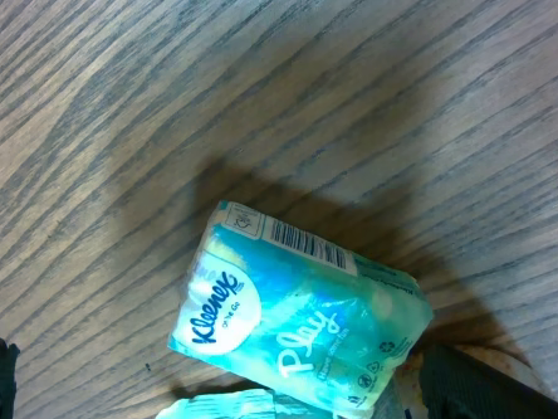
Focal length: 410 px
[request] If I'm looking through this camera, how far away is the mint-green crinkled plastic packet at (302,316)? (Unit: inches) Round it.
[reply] Roughly 5 inches.
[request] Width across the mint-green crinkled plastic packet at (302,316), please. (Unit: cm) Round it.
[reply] Roughly 7 centimeters.
